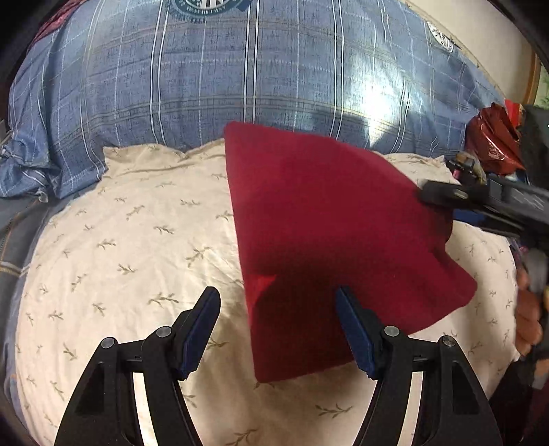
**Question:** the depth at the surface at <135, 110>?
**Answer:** 23.9 centimeters.

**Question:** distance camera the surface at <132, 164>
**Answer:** 27.2 centimeters.

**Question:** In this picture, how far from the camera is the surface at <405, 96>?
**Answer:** 31.1 centimeters.

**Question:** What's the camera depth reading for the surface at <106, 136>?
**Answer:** 23.9 centimeters.

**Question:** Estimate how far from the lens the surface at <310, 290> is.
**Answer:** 13.0 centimeters.

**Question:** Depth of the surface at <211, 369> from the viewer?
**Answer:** 11.6 centimeters.

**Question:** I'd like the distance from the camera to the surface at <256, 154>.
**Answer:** 20.1 centimeters.

